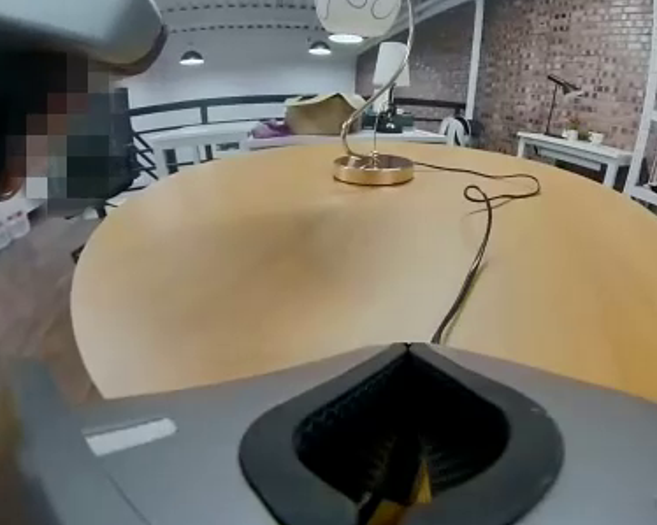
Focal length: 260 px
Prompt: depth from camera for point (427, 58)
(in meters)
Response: 3.15 m

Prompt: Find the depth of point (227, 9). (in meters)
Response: 3.89 m

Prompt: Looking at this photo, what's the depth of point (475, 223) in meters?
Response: 0.28 m

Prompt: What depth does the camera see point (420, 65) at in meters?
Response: 3.38 m

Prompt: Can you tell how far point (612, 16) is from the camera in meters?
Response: 0.66 m

